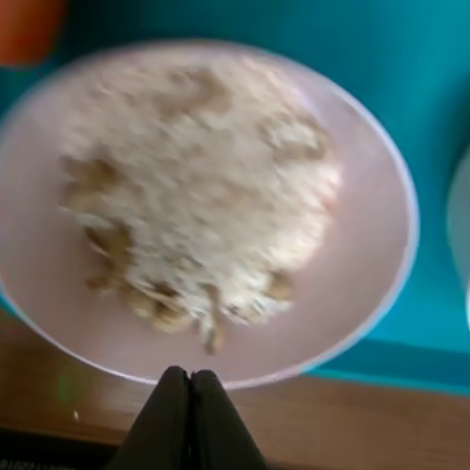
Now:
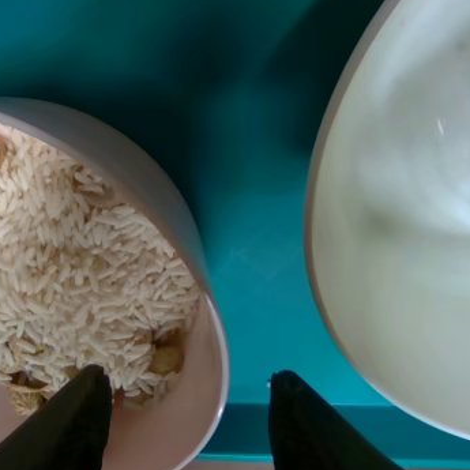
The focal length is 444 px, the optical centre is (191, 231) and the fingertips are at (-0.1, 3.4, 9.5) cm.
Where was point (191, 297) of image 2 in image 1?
[314, 244]
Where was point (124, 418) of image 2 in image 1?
[230, 328]
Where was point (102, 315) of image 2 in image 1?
[250, 247]
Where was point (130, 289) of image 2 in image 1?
[281, 231]
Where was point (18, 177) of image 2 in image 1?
[227, 118]
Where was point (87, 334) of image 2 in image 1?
[235, 260]
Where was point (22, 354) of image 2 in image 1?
[176, 268]
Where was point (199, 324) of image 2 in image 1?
[314, 265]
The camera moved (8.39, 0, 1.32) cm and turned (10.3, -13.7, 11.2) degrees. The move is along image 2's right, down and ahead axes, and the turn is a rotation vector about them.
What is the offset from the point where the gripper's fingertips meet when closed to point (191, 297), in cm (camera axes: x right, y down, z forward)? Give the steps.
Match in image 1: (314, 244)
Lens distortion: small
With the camera's turn undone = (314, 244) rotated by (-10.3, 13.7, -11.2) degrees = (451, 292)
Shift in x = 451 − 191 = 260 px
Pixels from centre = 451 − 191 = 260 px
Depth = (focal length × move right − pixels from centre × move ahead) ÷ shift = (444 × 8.39 − 260 × 1.32) ÷ 260 = (3725.16 − 343.2) ÷ 260 = 3381.96 ÷ 260 = 13.0 cm
Right of the camera = (x − centre x) × depth ÷ focal length = (191 − 191) × 13.0 ÷ 444 = 0.0 cm
Down from the camera = (y − centre y) × depth ÷ focal length = (297 − 231) × 13.0 ÷ 444 = 1.9 cm
Offset = (right, down, depth) − fingertips = (0.0, 1.9, 13.0) − (-0.1, 3.4, 9.5) = (0.1, -1.5, 3.5) cm
Between the fingers? no
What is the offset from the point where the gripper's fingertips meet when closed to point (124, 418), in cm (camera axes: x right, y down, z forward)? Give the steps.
Match in image 1: (230, 328)
Lens distortion: small
With the camera's turn undone = (230, 328) rotated by (-10.3, 13.7, -11.2) degrees = (376, 403)
Shift in x = 376 − 124 = 252 px
Pixels from centre = 376 − 191 = 185 px
Depth = (focal length × move right − pixels from centre × move ahead) ÷ shift = (444 × 8.39 − 185 × 1.32) ÷ 252 = (3725.16 − 244.2) ÷ 252 = 3480.96 ÷ 252 = 13.8 cm
Right of the camera = (x − centre x) × depth ÷ focal length = (124 − 191) × 13.8 ÷ 444 = -2.1 cm
Down from the camera = (y − centre y) × depth ÷ focal length = (418 − 231) × 13.8 ÷ 444 = 5.8 cm
Offset = (right, down, depth) − fingertips = (-2.1, 5.8, 13.8) − (-0.1, 3.4, 9.5) = (-2.0, 2.4, 4.3) cm
Between the fingers? no
